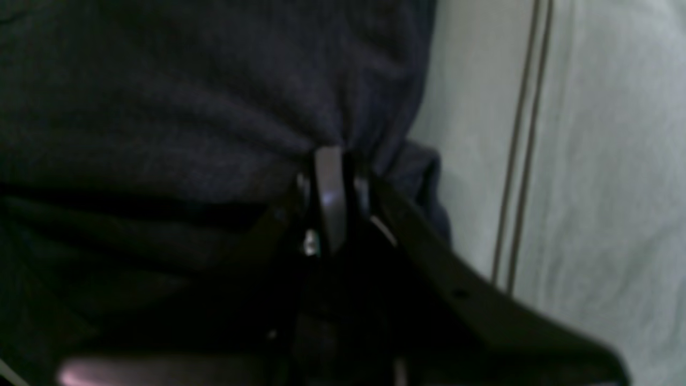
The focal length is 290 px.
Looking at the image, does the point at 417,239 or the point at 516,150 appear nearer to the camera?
the point at 417,239

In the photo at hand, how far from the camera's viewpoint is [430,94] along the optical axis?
13.9 centimetres

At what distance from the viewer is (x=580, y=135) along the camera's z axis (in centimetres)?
12.8

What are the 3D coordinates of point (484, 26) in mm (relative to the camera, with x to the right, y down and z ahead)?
(68, -81, 140)

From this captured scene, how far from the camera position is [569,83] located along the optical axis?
132 millimetres

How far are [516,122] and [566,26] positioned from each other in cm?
5.2

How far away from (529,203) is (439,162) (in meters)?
0.043

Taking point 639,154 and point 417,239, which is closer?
point 417,239

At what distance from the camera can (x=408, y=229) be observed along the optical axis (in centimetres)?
7.9

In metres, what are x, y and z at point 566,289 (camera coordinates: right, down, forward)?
(0.093, 0.040, 0.121)

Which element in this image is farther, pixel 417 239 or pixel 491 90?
pixel 491 90

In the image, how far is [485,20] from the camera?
141 millimetres

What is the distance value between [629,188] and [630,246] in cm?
2.4

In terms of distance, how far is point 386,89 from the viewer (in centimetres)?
12.5

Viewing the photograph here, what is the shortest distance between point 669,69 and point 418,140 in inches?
4.48

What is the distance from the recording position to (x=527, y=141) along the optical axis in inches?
5.15

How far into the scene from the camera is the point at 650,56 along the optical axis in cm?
12.8

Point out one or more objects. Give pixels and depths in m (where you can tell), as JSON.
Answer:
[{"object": "table", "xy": [590, 161], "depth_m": 0.126}, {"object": "t-shirt", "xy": [187, 106]}]
